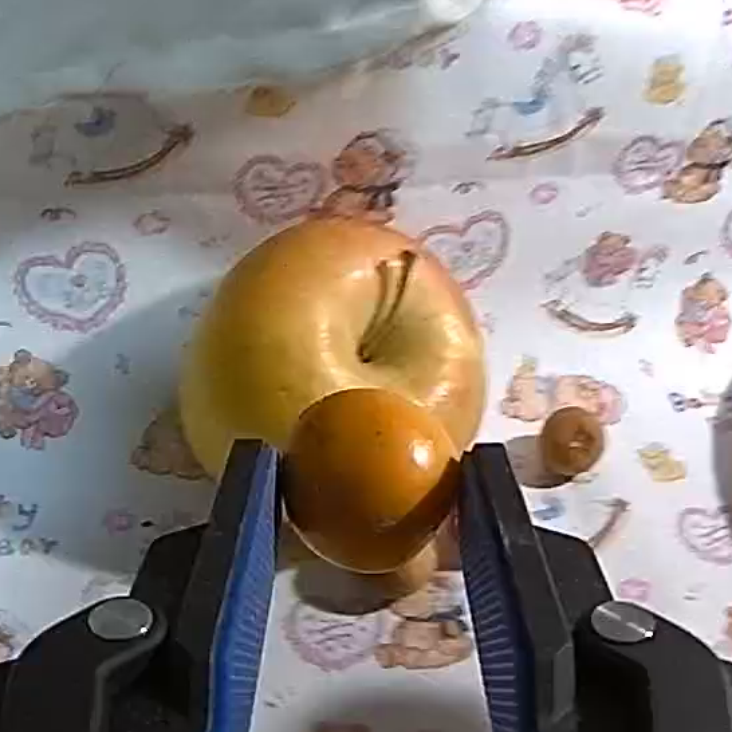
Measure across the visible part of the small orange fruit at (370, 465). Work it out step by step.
True span ≈ 2.9 cm
Edges: (370, 389), (370, 574)
Apparent span = 574 − 389 = 185 px
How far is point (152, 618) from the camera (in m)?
0.08
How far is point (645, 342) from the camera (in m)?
0.32
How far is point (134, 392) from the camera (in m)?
0.27
